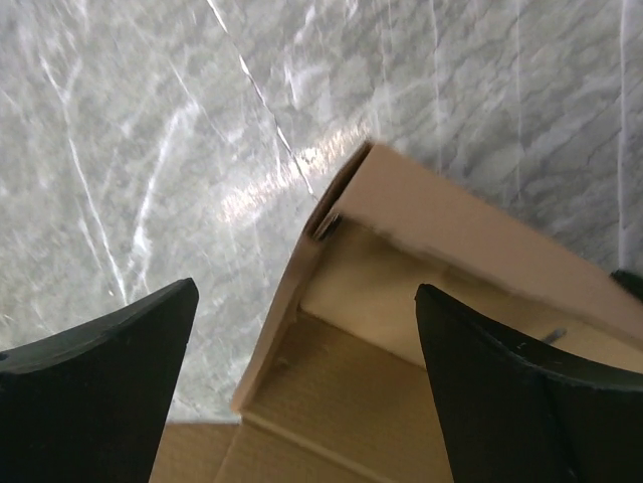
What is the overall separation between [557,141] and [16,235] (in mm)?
333

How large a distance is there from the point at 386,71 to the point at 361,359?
14.1 cm

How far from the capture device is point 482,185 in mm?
186

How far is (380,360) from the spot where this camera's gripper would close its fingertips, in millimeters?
77

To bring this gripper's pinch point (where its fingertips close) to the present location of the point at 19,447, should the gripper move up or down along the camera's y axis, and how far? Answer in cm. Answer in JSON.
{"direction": "down", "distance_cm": 1.6}

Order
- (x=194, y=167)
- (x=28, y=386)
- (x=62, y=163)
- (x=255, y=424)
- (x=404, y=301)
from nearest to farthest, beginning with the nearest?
(x=28, y=386)
(x=255, y=424)
(x=404, y=301)
(x=194, y=167)
(x=62, y=163)

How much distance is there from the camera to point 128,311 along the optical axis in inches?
4.26

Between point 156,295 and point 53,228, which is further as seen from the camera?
point 53,228

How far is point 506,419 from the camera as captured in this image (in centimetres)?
7.7

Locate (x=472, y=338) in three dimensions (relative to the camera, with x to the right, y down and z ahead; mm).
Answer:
(37, 23, 94)

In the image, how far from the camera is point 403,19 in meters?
0.178

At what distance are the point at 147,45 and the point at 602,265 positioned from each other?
0.256 m

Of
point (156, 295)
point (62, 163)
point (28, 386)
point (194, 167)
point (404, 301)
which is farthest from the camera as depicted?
point (62, 163)

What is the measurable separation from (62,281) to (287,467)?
0.210 meters

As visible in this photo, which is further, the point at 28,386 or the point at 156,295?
the point at 156,295

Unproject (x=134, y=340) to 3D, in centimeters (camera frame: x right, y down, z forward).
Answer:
(-4.8, 2.5, 10.2)

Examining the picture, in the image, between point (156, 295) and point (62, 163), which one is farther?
point (62, 163)

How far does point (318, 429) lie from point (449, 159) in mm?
135

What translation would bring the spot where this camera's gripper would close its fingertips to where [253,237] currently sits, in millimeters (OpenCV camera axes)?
(-32, -21, 74)

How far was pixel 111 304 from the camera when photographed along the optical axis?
26.2cm

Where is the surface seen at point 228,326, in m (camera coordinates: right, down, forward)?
(-0.056, 0.051, 0.242)

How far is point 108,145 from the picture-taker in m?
0.233

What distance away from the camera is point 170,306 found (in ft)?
0.409

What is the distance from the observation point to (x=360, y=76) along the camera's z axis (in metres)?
0.189

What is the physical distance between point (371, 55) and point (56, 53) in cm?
18.5

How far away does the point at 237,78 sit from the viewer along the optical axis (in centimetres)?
20.4

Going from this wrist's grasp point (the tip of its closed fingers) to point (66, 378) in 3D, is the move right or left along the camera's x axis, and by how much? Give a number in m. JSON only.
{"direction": "left", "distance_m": 0.043}
